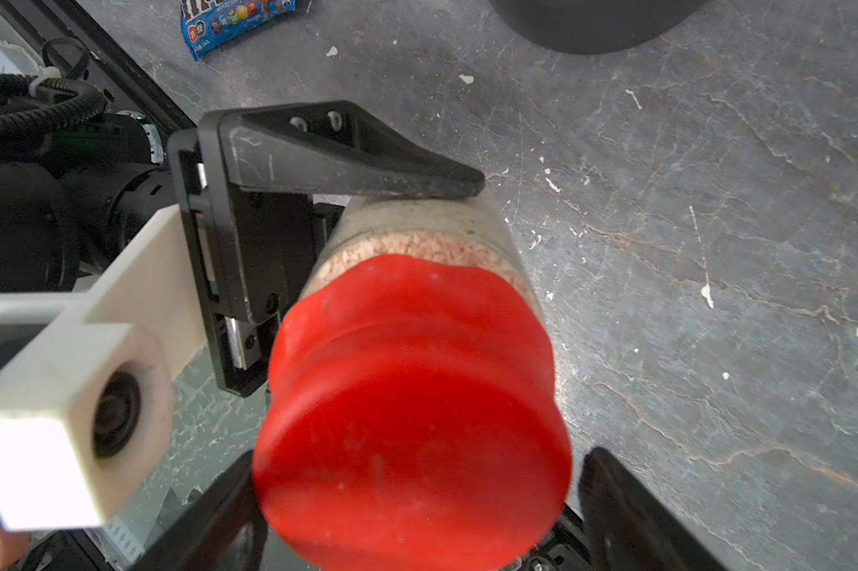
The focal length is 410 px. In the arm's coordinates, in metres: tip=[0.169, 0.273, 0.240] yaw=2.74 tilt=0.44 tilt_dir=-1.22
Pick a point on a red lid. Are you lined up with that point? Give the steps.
Red lid: at (410, 443)
Spot straight below the gripper: (429, 470)
Gap right in the image ~ 0.003 m
Gap up in the image ~ 0.020 m
Image right, in the arm's axes = (cos(yaw), sin(yaw)) = (cos(2.74), sin(2.74)) = (-0.920, 0.391)
Image up, in the arm's axes = (-sin(yaw), cos(yaw)) = (-0.391, -0.920)
Move = gap right * image right + gap up * image up = 0.003 * (-0.920, 0.391) + 0.020 * (-0.391, -0.920) = (-0.011, -0.017) m
Goal = tip + move = (0.169, 0.273) + (-0.011, -0.017) = (0.158, 0.256) m
Distance to move = sqrt((-0.011)**2 + (-0.017)**2) = 0.02025 m
Lined up (within 0.02 m)? 0.02025 >= 0.02, so no
